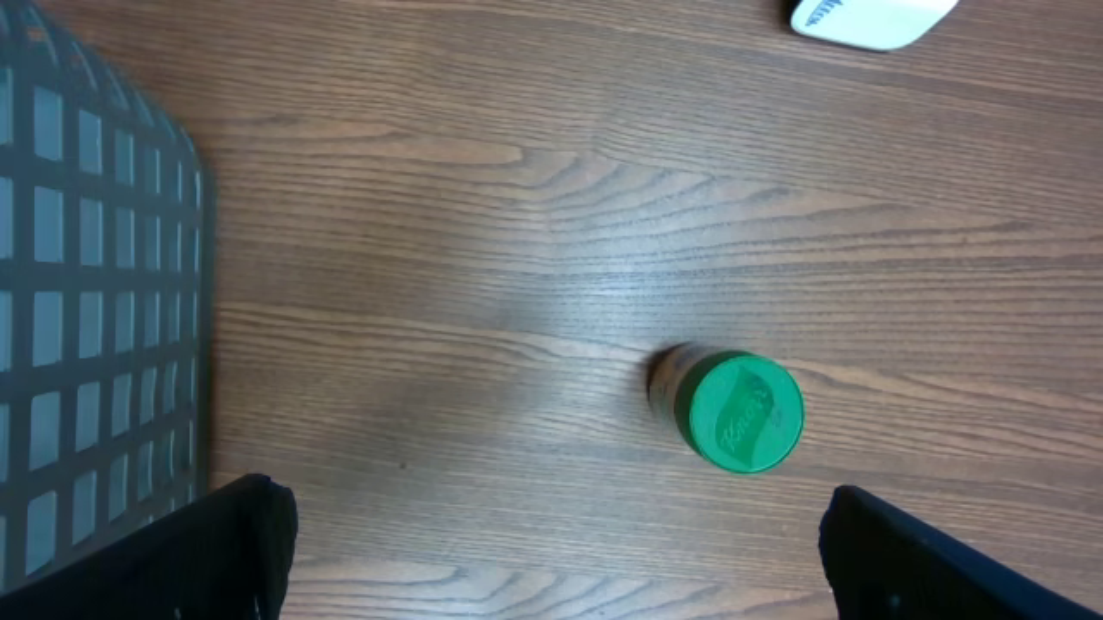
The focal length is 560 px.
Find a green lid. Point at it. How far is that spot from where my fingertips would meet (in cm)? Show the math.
Where the fingertips would meet: at (549, 509), depth ≈ 9.5 cm
Green lid: at (748, 403), depth ≈ 30.3 cm
Ahead = object depth - fingertip depth = 30.3 - 9.5 = 20.8 cm
Right of the fingertips ≈ 10.6 cm
Down from the fingertips ≈ 1.6 cm
Straight-line distance = √(ahead² + right² + down²) = √(20.8² + 10.6² + 1.6²) = 23.4 cm
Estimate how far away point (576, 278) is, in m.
0.376
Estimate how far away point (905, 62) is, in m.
0.393
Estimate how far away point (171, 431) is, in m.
0.290
